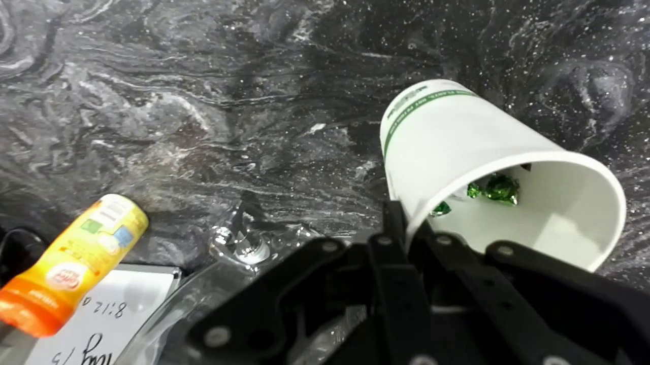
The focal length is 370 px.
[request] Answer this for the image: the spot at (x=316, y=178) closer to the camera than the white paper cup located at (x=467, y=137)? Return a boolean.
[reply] false
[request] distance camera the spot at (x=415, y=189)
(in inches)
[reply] roughly 6 in
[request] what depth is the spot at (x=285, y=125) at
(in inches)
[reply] roughly 14 in
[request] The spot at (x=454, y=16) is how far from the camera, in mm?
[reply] roughly 238 mm
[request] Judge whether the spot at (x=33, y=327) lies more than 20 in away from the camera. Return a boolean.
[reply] false
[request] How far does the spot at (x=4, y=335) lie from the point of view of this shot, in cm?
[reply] roughly 60 cm
